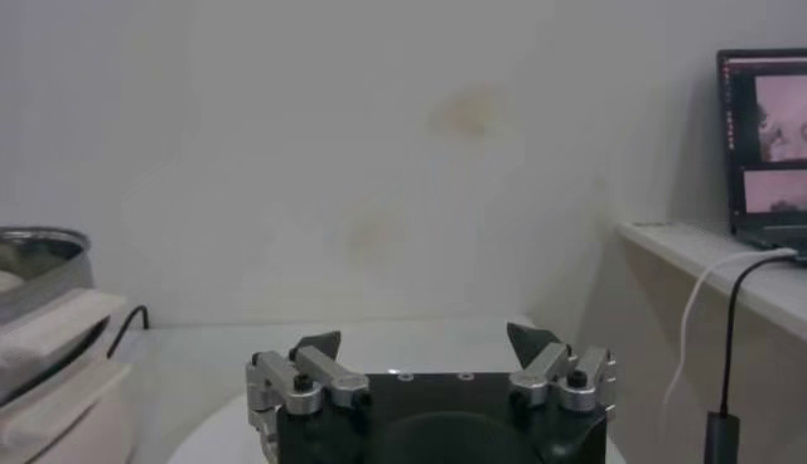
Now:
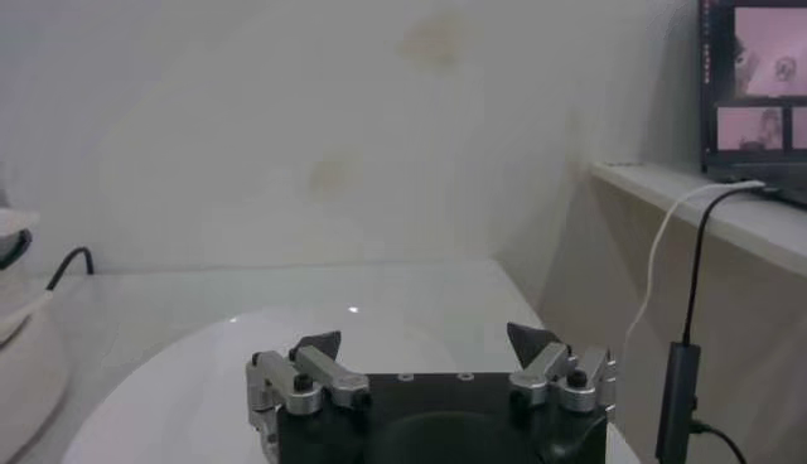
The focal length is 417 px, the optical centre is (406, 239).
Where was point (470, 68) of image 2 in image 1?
[500, 139]
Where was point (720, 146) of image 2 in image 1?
[749, 209]
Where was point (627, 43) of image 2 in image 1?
[650, 112]
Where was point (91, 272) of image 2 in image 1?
[146, 327]
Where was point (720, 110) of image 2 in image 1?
[747, 173]
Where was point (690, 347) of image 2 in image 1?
[728, 418]
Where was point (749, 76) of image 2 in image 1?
[774, 140]
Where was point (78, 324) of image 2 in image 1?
[138, 381]
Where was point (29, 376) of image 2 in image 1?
[105, 439]
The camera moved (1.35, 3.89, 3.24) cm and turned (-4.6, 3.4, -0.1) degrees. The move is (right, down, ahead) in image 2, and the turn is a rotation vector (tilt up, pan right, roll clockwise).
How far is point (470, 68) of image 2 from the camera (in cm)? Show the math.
In image 1: (500, 139)
Lens distortion: small
Without the rotation = (500, 139) rotated by (4.6, -3.4, 0.1) degrees = (476, 104)
Disparity in y = 104 - 68 = 36 px
Pixels from centre = 104 - 239 = -135 px
Depth = (focal length * move down - pixels from centre * move ahead) / disparity = (417 * 3.89 - (-135) * 3.24) / 36 = (1622.13 - (-437.4)) / 36 = 2059.53 / 36 = 57.2 cm
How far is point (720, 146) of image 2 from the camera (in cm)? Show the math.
In image 1: (749, 209)
Lens distortion: small
Without the rotation = (749, 209) rotated by (4.6, -3.4, 0.1) degrees = (712, 178)
Disparity in y = 178 - 146 = 32 px
Pixels from centre = 178 - 239 = -61 px
Depth = (focal length * move down - pixels from centre * move ahead) / disparity = (417 * 3.89 - (-61) * 3.24) / 32 = (1622.13 - (-197.64)) / 32 = 1819.77 / 32 = 56.9 cm
